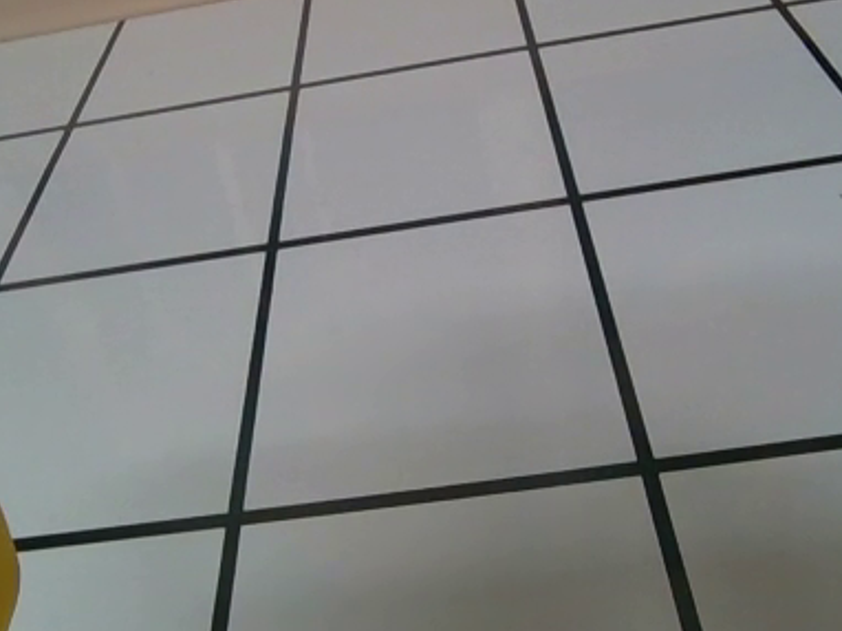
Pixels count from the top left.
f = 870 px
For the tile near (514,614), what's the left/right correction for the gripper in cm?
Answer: Maybe 1.9 cm to the right.
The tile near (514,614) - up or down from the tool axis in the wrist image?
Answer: The gripper should go down.
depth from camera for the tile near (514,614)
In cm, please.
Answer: Close to 18.3 cm.
